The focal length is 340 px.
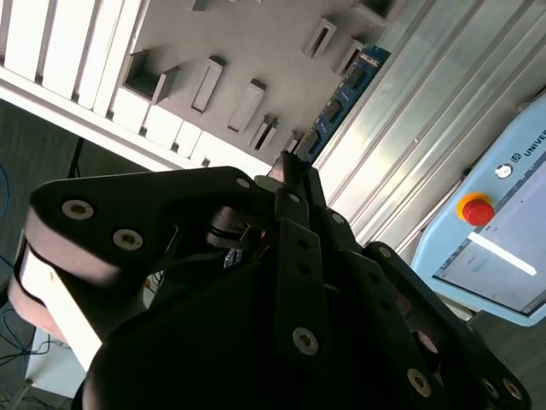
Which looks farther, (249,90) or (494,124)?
(494,124)

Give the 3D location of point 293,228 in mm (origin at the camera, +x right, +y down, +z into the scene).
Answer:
(7, 8, 101)

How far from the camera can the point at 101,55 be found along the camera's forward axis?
35.1cm

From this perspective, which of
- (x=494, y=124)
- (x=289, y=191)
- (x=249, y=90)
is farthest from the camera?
(x=494, y=124)

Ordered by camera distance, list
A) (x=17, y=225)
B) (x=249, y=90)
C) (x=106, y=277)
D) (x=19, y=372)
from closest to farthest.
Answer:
(x=106, y=277) < (x=249, y=90) < (x=17, y=225) < (x=19, y=372)

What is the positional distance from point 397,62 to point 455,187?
170 millimetres

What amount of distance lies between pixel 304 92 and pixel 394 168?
14.1 centimetres

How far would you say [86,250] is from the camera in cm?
6.8

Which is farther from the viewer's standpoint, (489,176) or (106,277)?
(489,176)

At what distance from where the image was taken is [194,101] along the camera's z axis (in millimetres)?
354

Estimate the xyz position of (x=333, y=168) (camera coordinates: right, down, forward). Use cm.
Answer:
(7.3, -4.0, 40.3)

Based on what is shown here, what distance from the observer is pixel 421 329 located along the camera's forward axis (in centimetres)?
10.4

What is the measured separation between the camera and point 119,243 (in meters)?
0.073

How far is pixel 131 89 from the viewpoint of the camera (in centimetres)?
32.3

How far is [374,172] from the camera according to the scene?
1.323 feet

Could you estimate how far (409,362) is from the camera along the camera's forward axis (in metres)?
0.072

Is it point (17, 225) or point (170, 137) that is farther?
point (17, 225)

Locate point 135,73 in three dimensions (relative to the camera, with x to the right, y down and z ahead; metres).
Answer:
(-0.135, -0.127, 0.331)

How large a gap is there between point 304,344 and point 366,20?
1.096 feet

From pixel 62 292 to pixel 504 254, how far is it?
489 millimetres

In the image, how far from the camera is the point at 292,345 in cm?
6.5

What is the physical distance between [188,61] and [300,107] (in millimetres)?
124

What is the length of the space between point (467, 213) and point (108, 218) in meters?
0.388
